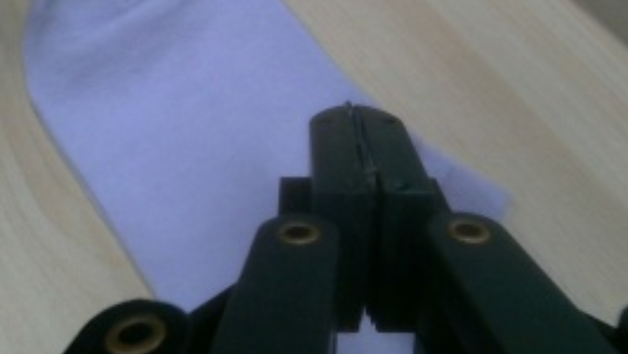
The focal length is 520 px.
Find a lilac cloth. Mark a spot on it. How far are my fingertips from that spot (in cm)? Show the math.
Where the fingertips would meet: pixel (344, 143), depth ≈ 11.2 cm
Lilac cloth: pixel (185, 79), depth ≈ 16.6 cm
Forward = object depth - fingertip depth = 16.6 - 11.2 = 5.4 cm
Right of the fingertips ≈ -4.7 cm
Down from the fingertips ≈ -1.8 cm
Distance = √(forward² + right² + down²) = √(5.4² + (-4.7)² + (-1.8)²) = 7.4 cm
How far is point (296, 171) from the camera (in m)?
0.15
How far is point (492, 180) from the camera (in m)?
0.15
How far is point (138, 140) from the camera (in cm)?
15.6
